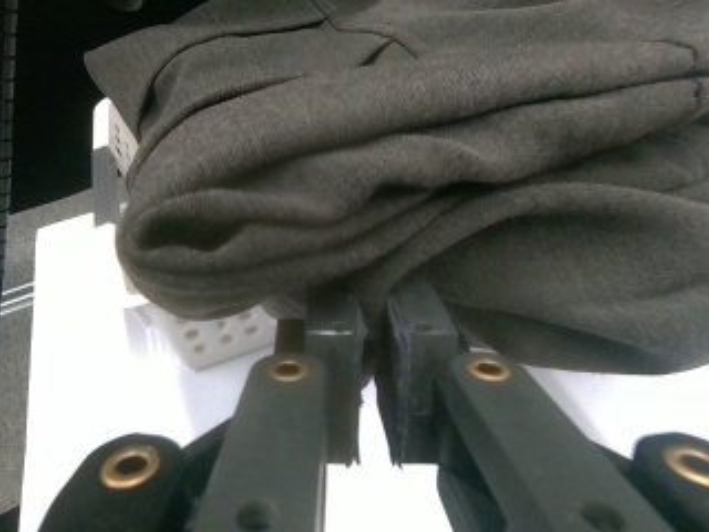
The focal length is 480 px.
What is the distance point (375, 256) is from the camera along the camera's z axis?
0.089 m

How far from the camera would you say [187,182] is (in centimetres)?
7.7

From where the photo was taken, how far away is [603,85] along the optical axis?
0.291 feet

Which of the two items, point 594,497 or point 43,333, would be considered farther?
point 43,333

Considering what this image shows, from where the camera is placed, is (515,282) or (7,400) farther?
(7,400)

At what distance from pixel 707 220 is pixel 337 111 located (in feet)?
0.232

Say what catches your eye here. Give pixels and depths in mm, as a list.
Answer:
- garment [459,167]: 83 mm

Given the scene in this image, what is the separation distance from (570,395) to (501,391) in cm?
22.0

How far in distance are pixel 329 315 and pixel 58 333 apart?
0.299 m

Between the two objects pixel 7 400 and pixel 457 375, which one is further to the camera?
pixel 7 400

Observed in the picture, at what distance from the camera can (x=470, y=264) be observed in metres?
0.101

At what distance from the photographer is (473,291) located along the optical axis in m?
0.103

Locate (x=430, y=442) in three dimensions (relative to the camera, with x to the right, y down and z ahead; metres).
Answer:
(0.013, 0.030, 0.084)

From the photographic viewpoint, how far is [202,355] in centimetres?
27.0

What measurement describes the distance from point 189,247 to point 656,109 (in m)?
0.087

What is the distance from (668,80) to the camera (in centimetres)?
9.3

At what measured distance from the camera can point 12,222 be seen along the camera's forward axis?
1436mm

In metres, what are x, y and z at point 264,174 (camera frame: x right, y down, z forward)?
(-0.015, -0.016, 0.080)
